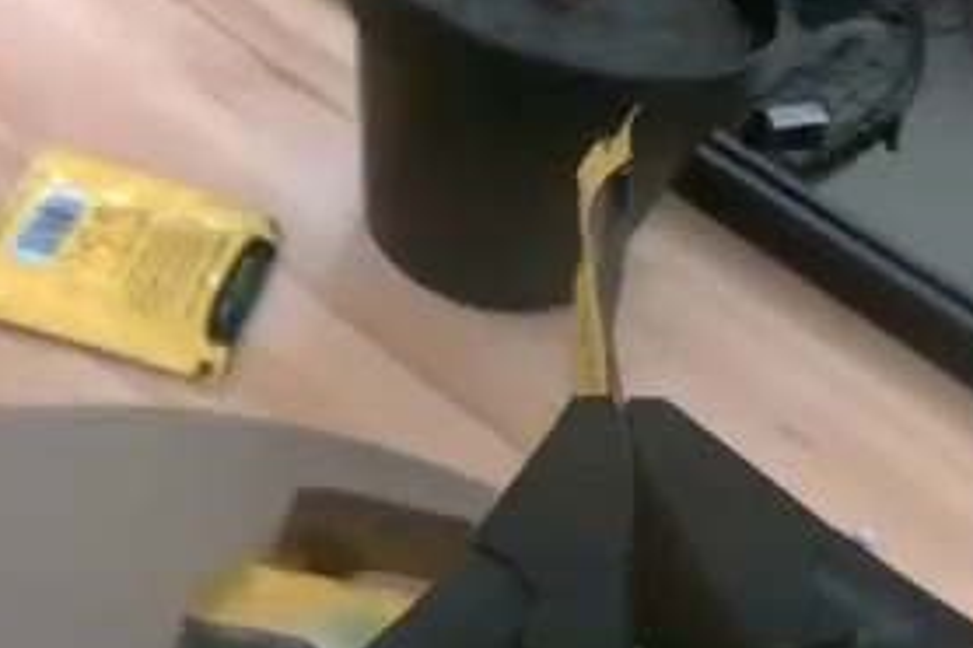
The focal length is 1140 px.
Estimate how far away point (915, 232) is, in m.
1.948
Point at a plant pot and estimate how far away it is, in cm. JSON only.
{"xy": [488, 110], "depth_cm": 27.6}
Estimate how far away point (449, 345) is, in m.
0.324
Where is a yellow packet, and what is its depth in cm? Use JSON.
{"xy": [120, 264], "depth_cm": 30.8}
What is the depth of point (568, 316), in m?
0.344
